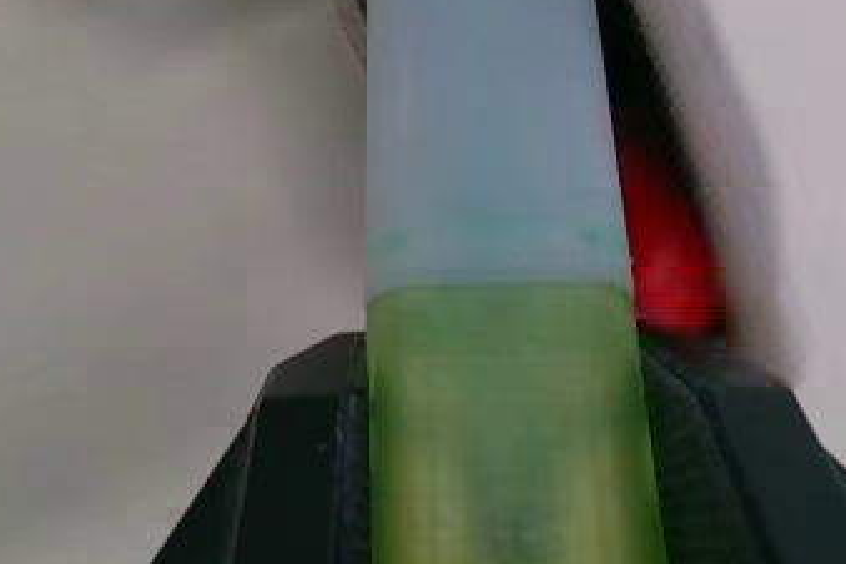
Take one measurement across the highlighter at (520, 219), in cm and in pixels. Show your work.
Actual size: about 2.4 cm
Edges: (367, 224), (622, 216)
Apparent size = sqrt((622 - 367)^2 + (224 - 216)^2) = 255 px
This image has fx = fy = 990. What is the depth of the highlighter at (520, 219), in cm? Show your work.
Distance from the camera = focal length * actual size / apparent size = 990 * 2.4 / 255 = 9.3 cm
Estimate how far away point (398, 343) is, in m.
0.083
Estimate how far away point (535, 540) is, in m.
0.076
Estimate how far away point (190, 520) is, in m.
0.067
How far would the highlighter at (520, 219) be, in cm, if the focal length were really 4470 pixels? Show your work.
Distance from the camera = focal length * actual size / apparent size = 4470 * 2.4 / 255 = 42.1 cm
